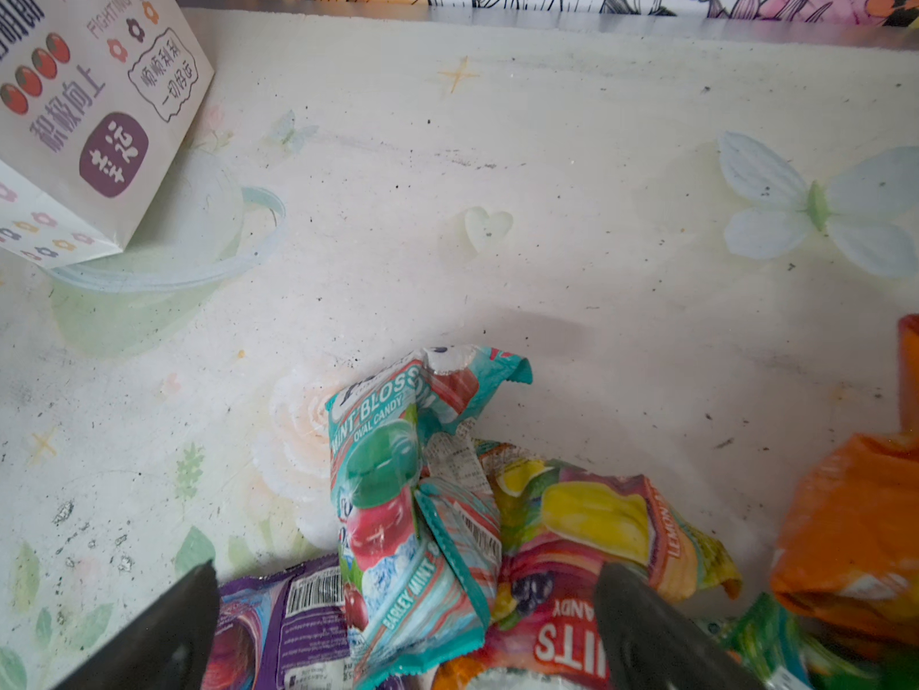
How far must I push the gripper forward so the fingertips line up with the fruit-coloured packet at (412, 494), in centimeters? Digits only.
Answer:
4.9
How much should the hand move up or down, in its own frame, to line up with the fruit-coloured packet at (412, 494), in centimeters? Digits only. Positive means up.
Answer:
-2.0
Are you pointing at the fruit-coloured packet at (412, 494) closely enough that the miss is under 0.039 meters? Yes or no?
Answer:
Yes.
